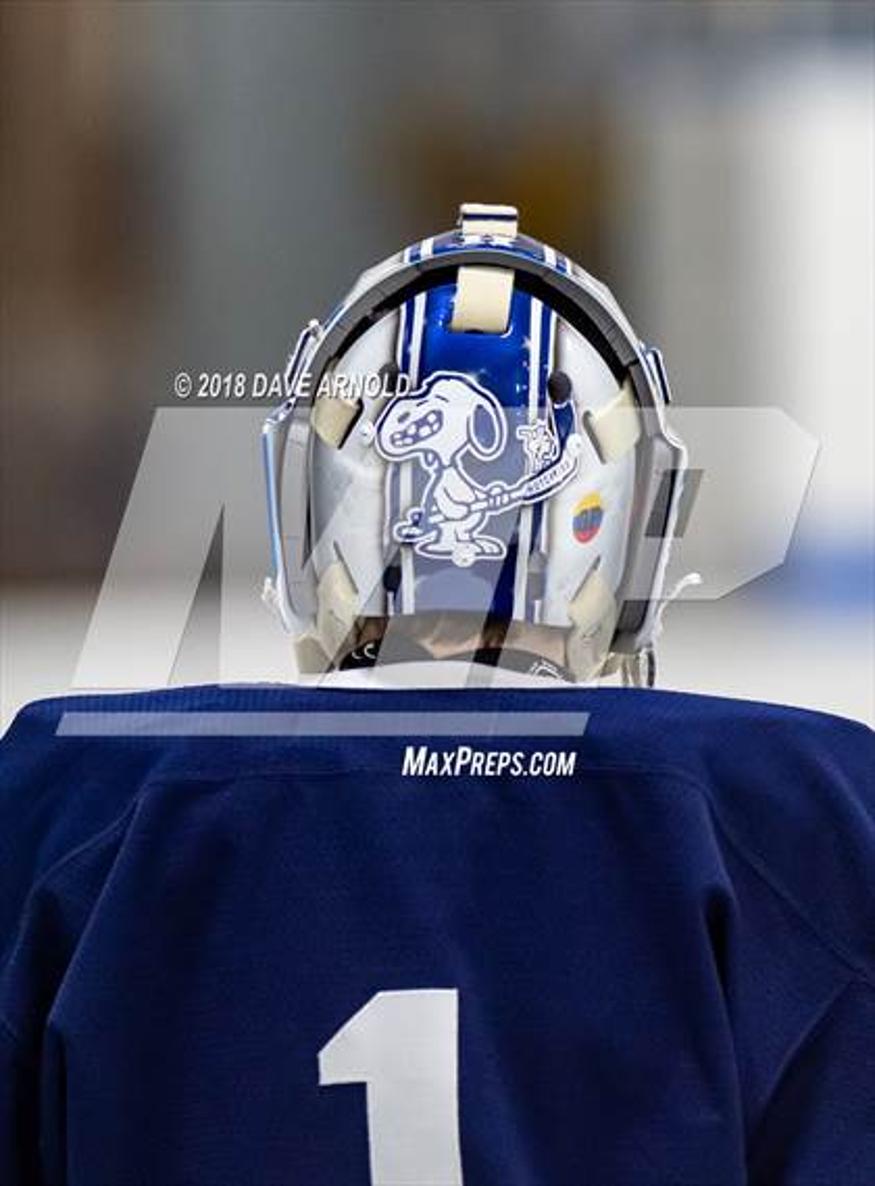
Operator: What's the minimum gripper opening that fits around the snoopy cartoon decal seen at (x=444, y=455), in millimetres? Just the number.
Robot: 120
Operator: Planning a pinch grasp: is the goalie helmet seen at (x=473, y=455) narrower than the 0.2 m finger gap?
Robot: No
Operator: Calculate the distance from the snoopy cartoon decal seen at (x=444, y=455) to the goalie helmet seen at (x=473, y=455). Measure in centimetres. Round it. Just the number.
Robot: 2
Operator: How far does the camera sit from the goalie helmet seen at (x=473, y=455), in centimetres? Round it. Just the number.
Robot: 207
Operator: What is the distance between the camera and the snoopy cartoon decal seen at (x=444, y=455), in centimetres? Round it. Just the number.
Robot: 206
